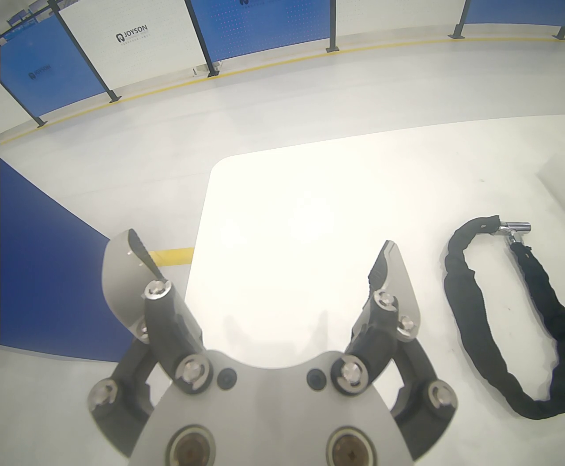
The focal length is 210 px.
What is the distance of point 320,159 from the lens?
46.6 centimetres

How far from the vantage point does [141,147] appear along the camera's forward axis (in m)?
2.02

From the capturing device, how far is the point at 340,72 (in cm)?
214.2

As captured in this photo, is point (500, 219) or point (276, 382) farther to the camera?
point (500, 219)

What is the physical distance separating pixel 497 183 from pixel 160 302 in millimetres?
530

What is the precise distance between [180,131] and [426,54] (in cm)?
274.8

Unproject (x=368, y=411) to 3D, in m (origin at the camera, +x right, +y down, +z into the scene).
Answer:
(0.024, 0.046, 0.051)

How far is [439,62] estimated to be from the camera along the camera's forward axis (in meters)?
1.97

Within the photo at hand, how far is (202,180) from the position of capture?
160.1cm

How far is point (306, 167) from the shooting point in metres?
0.46

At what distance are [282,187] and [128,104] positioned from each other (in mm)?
3381

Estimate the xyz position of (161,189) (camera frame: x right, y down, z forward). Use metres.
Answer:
(-0.878, -0.339, 1.628)

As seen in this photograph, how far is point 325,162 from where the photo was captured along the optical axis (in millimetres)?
459

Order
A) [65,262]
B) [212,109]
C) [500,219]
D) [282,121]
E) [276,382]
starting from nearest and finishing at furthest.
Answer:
1. [276,382]
2. [500,219]
3. [65,262]
4. [282,121]
5. [212,109]

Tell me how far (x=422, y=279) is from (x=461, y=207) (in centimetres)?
15.8

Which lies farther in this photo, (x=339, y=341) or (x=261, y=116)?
(x=261, y=116)

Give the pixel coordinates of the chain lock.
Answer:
[485,327]

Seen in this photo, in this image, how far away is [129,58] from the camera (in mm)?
2346
